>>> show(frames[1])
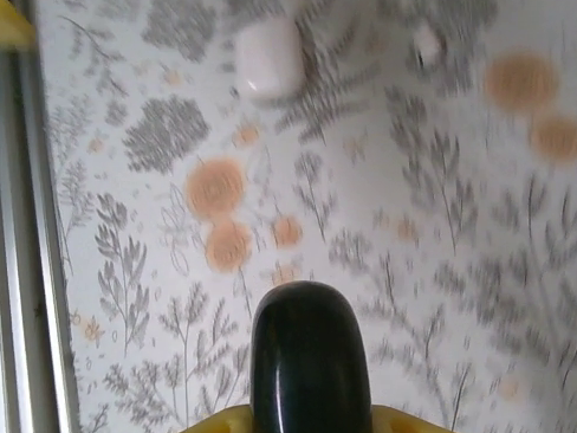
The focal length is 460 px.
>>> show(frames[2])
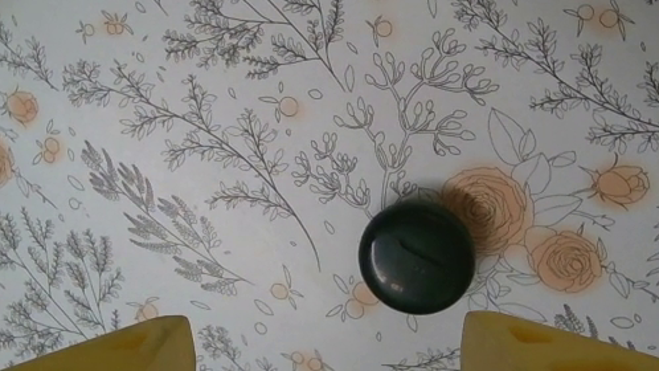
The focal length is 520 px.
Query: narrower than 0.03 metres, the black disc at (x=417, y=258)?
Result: no
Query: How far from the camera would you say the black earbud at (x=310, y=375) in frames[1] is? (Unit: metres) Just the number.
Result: 0.074
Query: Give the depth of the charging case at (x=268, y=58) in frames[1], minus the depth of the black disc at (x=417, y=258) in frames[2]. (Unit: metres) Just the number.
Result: 0.090
